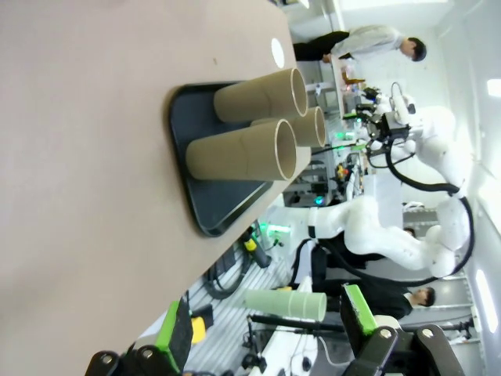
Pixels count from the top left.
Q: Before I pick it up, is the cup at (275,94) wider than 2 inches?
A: yes
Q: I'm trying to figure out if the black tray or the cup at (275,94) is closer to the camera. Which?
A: cup
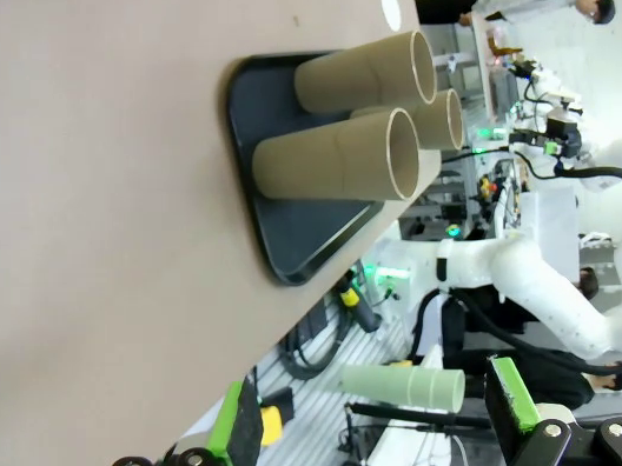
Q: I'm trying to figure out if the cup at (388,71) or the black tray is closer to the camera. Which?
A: cup
